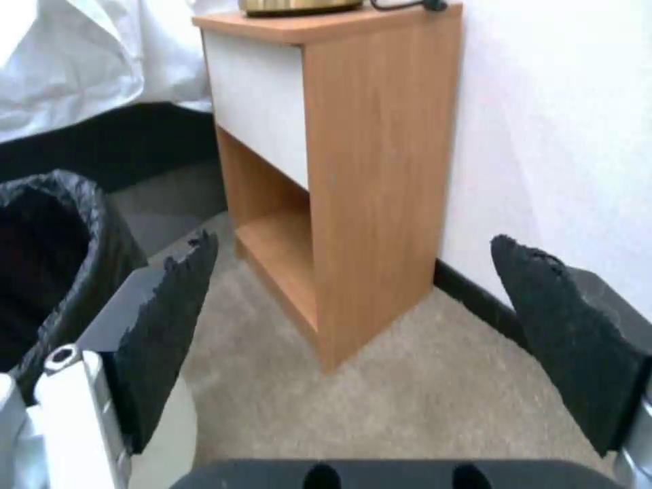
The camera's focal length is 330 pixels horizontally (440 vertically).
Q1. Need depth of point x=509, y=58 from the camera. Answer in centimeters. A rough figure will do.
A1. 52 centimeters

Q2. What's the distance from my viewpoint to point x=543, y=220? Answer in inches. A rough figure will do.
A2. 22 inches

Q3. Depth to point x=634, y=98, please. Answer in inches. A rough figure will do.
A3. 16 inches

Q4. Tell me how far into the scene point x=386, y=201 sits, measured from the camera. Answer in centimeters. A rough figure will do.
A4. 58 centimeters

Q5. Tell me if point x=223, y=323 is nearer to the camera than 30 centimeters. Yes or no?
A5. No

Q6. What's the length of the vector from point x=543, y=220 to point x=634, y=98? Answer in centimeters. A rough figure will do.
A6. 17 centimeters

